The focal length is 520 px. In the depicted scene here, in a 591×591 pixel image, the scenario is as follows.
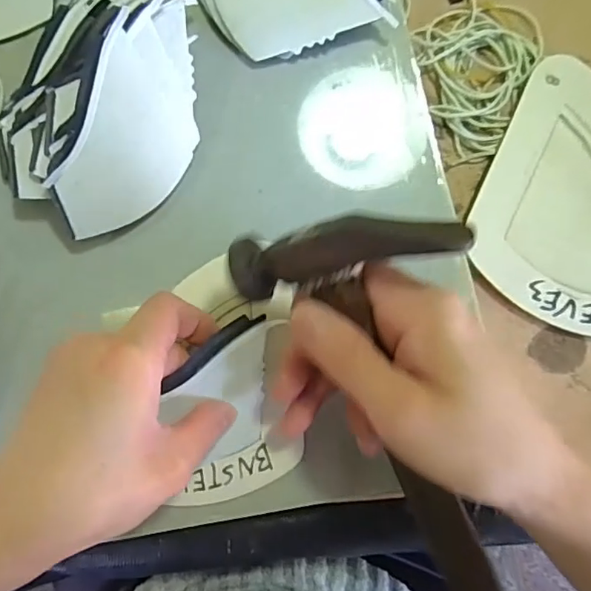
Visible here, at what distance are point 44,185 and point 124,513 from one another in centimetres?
16.3

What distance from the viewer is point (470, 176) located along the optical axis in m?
0.315

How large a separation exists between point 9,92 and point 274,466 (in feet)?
0.817

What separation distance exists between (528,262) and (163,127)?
20.6cm

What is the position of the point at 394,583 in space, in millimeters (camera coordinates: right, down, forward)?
(61, 199, 378)

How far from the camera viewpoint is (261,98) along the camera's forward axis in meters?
0.284

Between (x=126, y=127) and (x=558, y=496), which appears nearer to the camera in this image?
(x=558, y=496)

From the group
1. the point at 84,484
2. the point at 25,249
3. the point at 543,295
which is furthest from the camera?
the point at 543,295

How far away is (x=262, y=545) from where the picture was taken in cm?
29.9

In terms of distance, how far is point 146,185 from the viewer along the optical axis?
26.2cm

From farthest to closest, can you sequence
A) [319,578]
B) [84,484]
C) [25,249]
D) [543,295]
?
1. [319,578]
2. [543,295]
3. [25,249]
4. [84,484]

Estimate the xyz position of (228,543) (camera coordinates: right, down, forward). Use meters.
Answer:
(-0.042, 0.143, 0.297)

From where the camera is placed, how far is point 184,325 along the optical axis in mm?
237

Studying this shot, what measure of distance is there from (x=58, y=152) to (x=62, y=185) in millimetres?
17

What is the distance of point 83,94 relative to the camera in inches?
9.42

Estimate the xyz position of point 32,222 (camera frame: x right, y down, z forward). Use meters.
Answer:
(-0.148, -0.041, 0.266)

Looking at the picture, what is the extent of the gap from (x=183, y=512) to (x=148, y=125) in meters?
0.202

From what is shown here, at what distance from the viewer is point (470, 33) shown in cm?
31.6

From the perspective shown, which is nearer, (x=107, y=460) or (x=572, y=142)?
(x=107, y=460)

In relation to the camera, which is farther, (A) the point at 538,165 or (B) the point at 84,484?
(A) the point at 538,165

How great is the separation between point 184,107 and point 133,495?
0.191 metres

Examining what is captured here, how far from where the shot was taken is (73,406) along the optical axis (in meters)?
0.187

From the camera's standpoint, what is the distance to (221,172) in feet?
0.928
